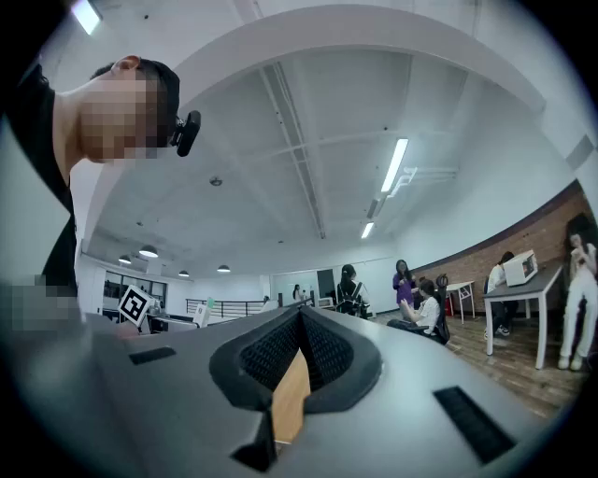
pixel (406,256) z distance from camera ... 447 centimetres
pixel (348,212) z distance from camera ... 429 centimetres
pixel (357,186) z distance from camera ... 318 centimetres
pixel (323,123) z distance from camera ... 183 centimetres
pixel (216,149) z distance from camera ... 210 centimetres
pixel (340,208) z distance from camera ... 410 centimetres
